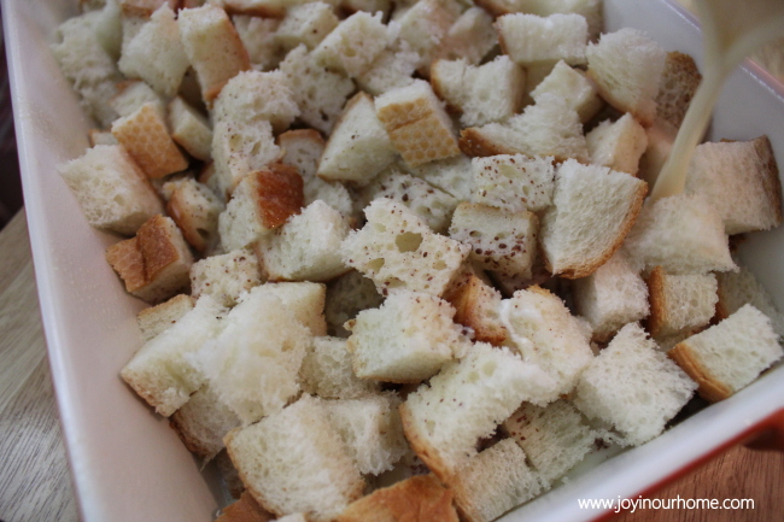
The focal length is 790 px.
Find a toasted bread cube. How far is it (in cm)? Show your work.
Pixel: (467, 405)
Opposite edges: (414, 449), (522, 362)
Span in the image = sqrt((522 - 414)^2 + (449 - 362)^2) = 139 px
Real span ≈ 3.5 cm
Depth = focal length * real span / span in the image = 790 * 3.5 / 139 = 19.9 cm
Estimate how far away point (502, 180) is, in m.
0.231
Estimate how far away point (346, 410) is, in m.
0.212
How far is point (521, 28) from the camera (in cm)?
25.8
